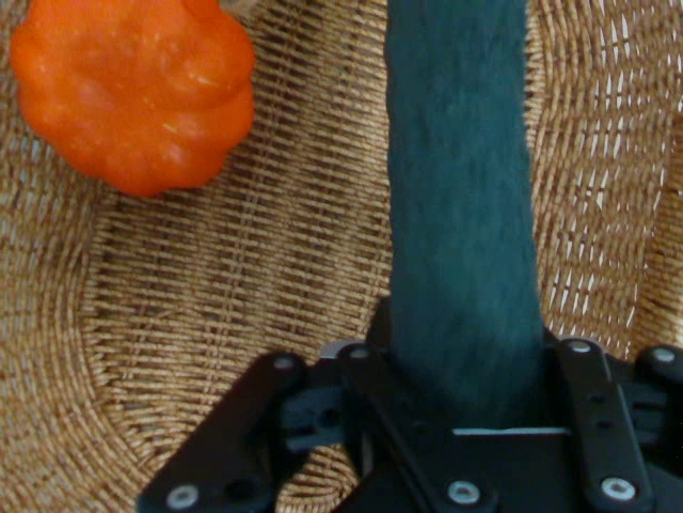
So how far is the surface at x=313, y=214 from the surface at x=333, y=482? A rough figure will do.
Straight line: 12 centimeters.
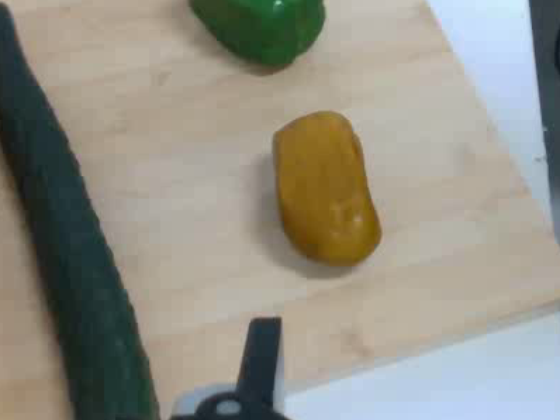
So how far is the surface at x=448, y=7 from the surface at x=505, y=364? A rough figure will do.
Straight line: 27 centimeters.
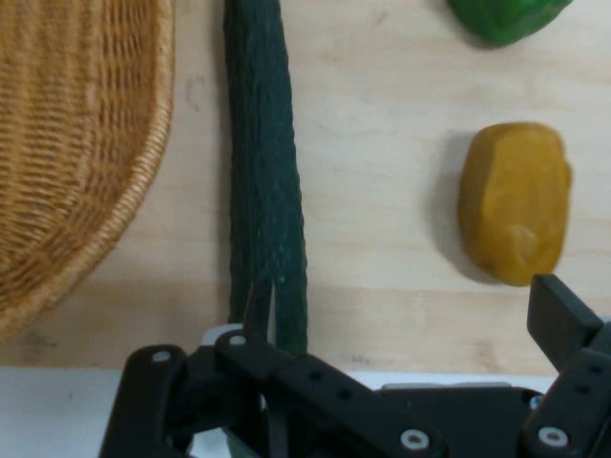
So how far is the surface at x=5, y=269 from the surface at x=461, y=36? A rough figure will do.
Straight line: 30 centimeters.
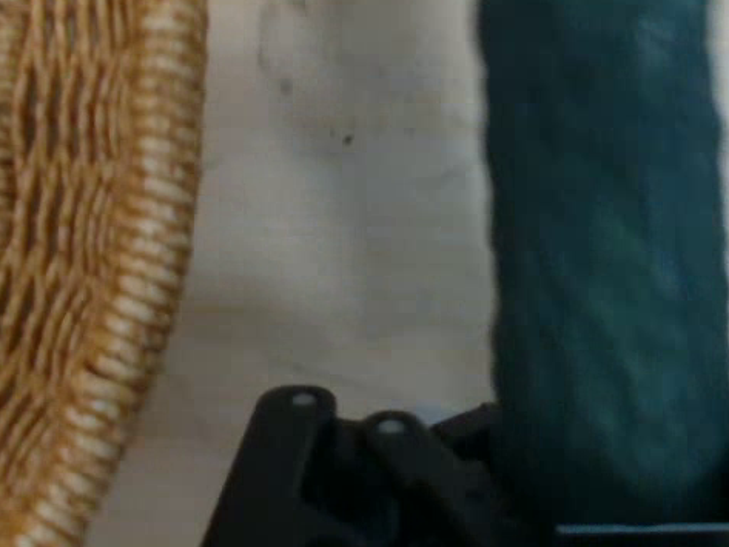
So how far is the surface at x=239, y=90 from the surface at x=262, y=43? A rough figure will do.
Straight line: 1 centimeter.
